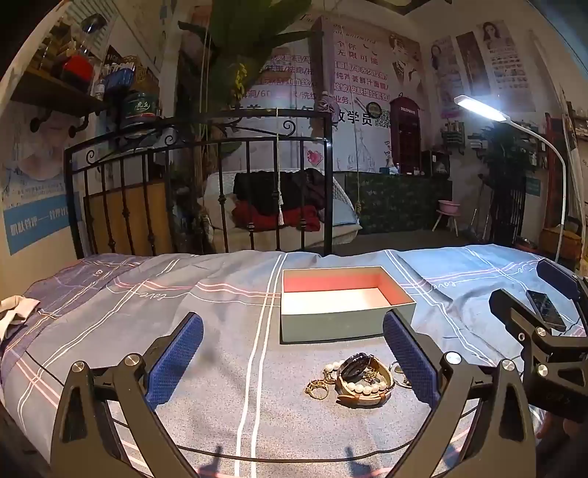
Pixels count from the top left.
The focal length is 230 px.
1. What is the depth separation between pixel (193, 328) and pixel (362, 60), the farther of the two? Roughly is fine. Reply in plain English.
The gap is 7 feet.
2. dist pixel (231, 189) to pixel (424, 131)? Roughly is fine. Reply in plain English.
Estimated: 10 feet.
3. How far from the camera would you say pixel (404, 156) is? Roughly is fine. Reply in plain English.
I'd say 9 feet.
4. How far does pixel (478, 243) lie from the point of view of this shot? Roughly is fine. Reply in plain English.
The depth is 7 feet.
5. which one closer to camera, pixel (424, 131) or pixel (231, 189)? Reply in plain English.
Closer: pixel (231, 189)
